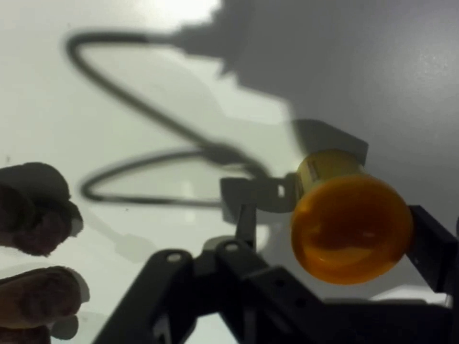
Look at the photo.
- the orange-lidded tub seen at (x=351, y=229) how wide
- It measures about 50 millimeters.
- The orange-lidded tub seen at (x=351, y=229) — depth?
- About 147 millimeters.
